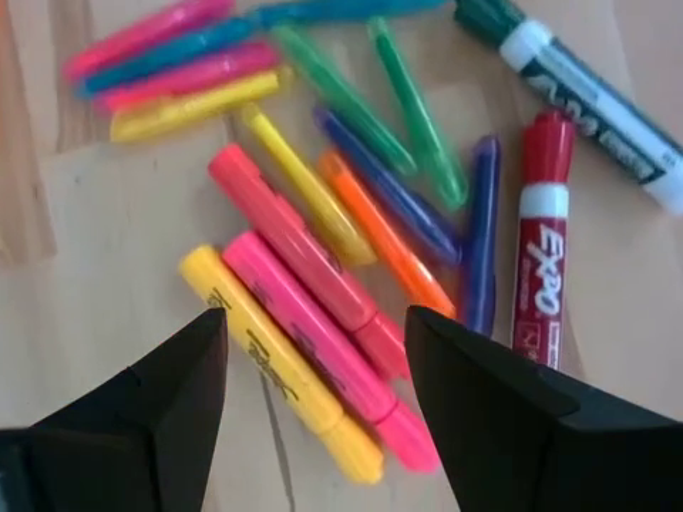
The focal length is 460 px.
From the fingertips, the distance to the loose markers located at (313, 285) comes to 7.9 centimeters.
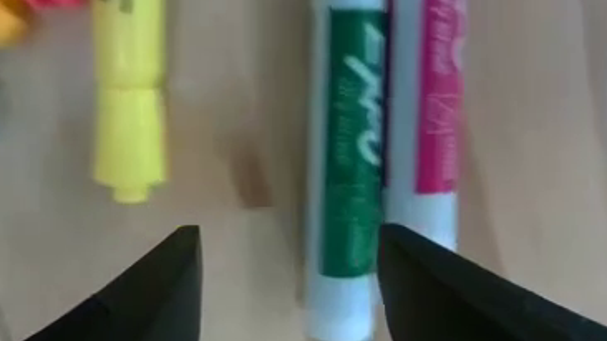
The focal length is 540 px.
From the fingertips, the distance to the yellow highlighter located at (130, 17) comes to 6.5 centimeters.
